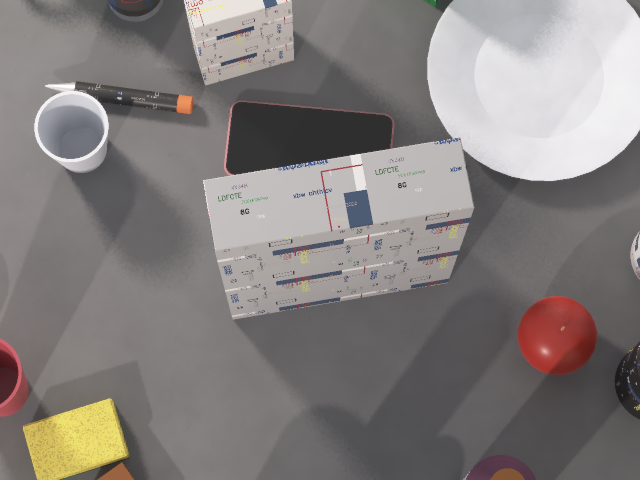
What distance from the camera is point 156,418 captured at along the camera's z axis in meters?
1.728

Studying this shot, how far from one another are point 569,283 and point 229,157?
0.345 metres

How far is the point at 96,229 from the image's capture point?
1.767 m

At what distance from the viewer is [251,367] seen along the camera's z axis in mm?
1738

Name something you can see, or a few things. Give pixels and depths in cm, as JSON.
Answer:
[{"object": "sponge", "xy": [76, 441], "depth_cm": 169.7}, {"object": "plate", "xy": [538, 83], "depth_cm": 179.4}]

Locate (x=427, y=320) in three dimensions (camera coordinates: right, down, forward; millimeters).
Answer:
(101, 76, 1748)

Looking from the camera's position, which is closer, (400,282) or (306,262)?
(306,262)

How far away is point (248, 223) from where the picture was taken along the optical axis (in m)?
1.452

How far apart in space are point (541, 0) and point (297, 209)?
1.549 ft

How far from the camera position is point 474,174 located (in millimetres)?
1778

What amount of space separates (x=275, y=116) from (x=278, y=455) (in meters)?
0.324

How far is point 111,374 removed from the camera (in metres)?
1.737

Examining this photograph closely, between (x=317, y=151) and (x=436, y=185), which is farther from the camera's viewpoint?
(x=317, y=151)

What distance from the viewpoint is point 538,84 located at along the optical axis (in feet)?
5.885

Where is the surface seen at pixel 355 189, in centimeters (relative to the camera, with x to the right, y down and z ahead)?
(2.8, -4.0, 145.8)

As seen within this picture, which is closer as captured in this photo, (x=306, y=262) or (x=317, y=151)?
(x=306, y=262)

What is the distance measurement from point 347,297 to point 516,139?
225mm

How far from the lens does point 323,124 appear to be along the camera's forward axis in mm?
1780
